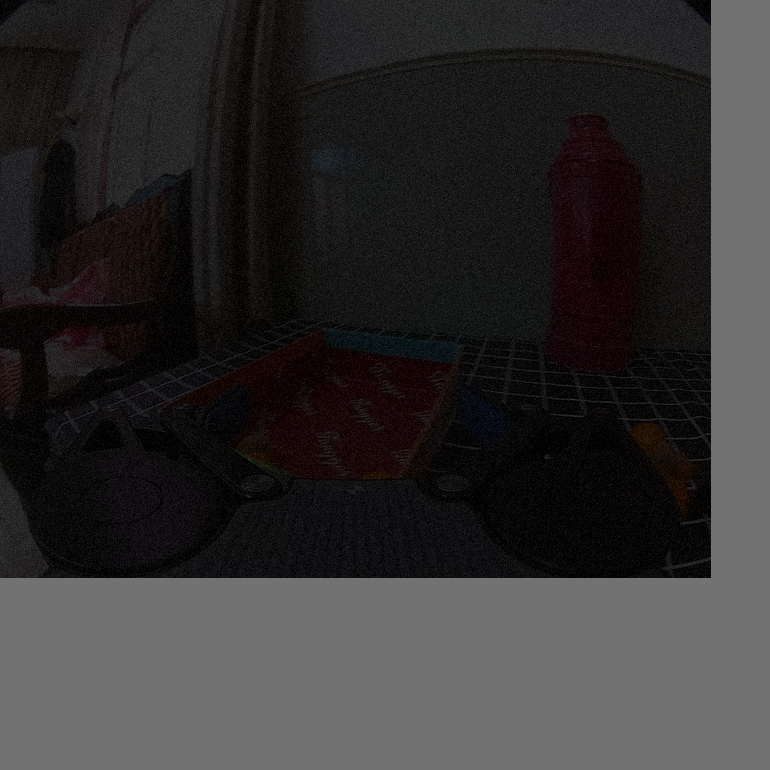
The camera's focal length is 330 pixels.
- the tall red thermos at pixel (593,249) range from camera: 31.2 centimeters
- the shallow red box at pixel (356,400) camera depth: 32.6 centimeters
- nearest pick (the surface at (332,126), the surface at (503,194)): The surface at (503,194)
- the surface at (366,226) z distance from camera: 63.1 centimeters
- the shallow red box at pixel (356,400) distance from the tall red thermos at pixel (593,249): 32.2 centimeters
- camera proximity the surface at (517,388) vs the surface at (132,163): The surface at (517,388)
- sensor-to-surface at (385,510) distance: 5.0 centimeters
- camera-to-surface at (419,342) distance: 34.2 centimeters
